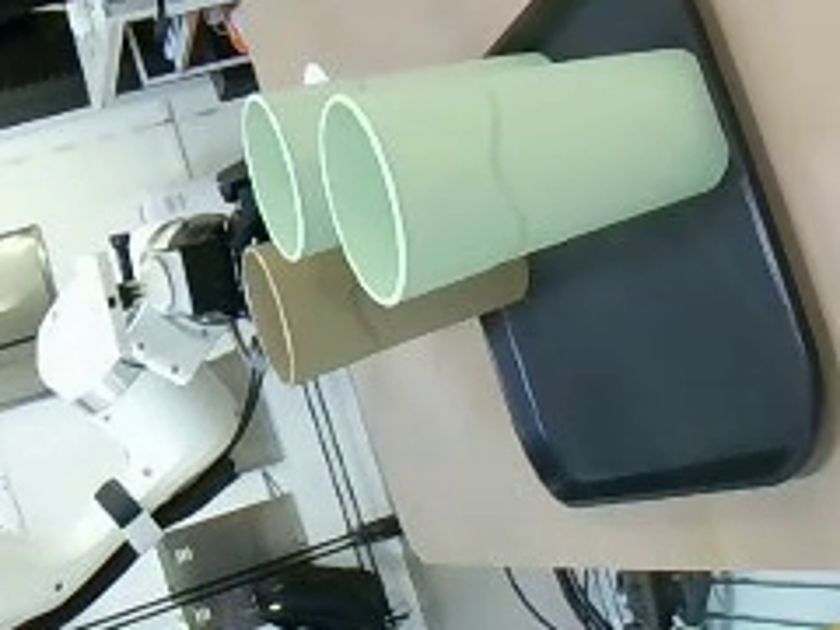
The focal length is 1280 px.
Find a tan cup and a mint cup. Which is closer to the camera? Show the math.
Tan cup: at (320, 327), depth ~ 70.5 cm
Mint cup: at (449, 173), depth ~ 46.9 cm
Comparison: 46.9 < 70.5
Answer: mint cup
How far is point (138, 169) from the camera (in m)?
4.23
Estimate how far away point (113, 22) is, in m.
3.30
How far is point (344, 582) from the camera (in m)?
4.16
